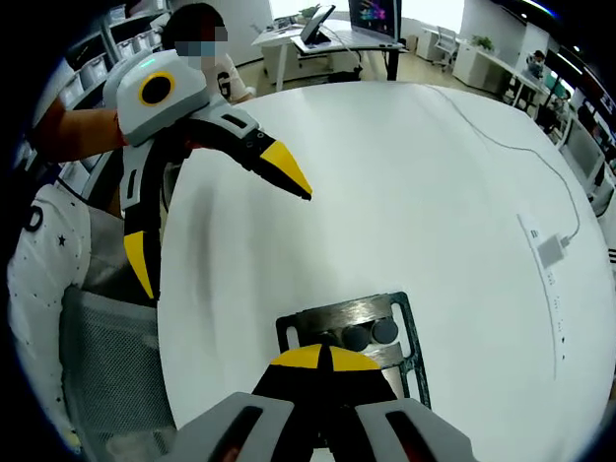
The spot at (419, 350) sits 16.2 centimetres from the camera.
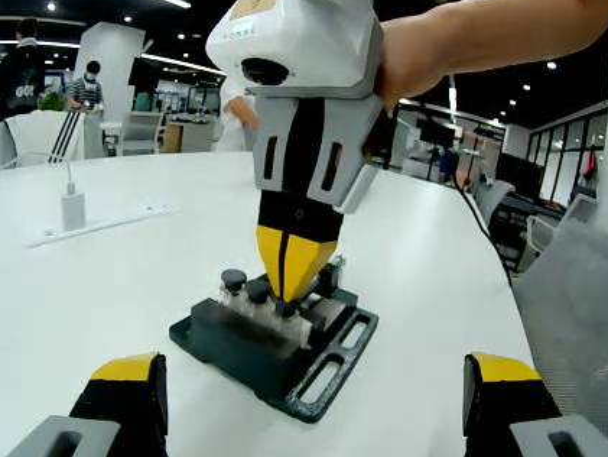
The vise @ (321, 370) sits 21.8 centimetres from the camera.
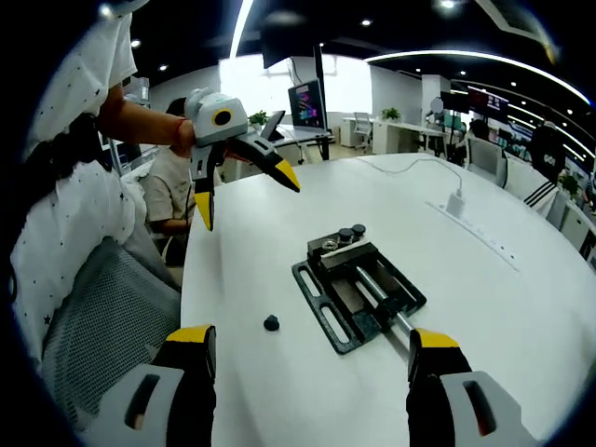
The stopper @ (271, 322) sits 20.9 centimetres from the camera.
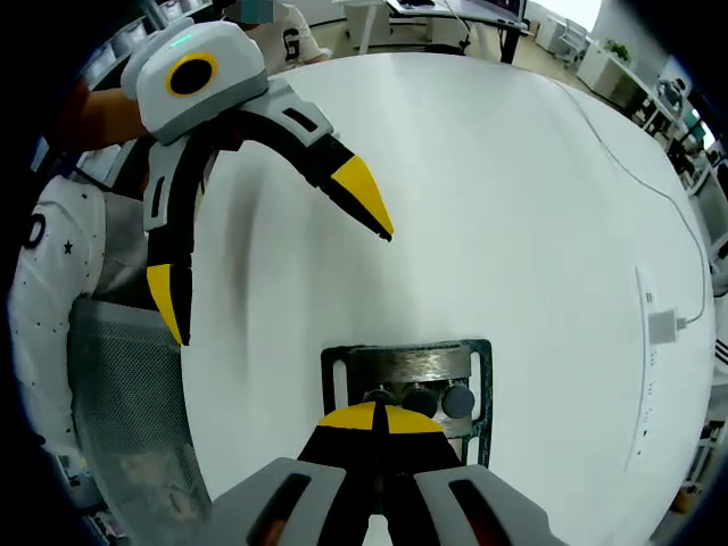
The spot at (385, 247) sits 20.6 centimetres from the camera.
